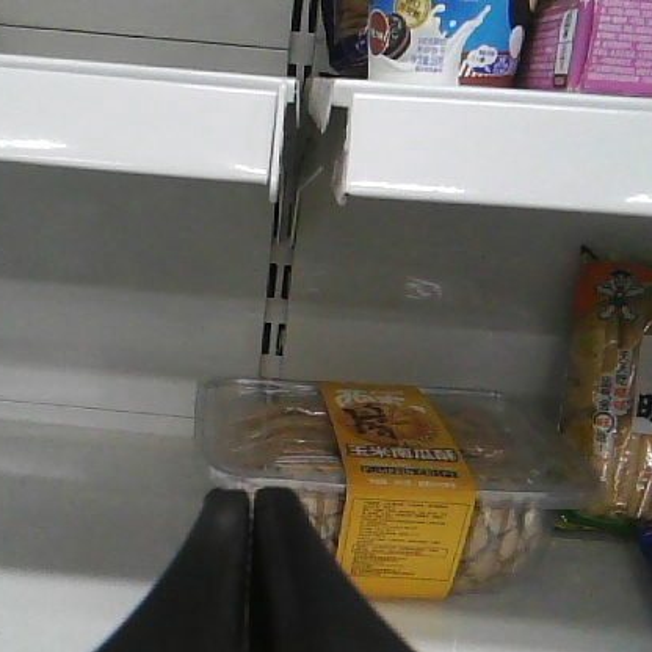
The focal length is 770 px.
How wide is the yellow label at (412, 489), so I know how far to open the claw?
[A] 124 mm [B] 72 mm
[B]
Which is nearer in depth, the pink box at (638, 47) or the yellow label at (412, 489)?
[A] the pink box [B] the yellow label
[A]
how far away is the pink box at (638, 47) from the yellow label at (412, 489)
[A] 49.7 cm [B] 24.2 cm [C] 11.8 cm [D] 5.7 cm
[B]
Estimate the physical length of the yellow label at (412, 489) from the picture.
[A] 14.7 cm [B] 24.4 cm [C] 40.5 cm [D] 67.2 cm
[A]
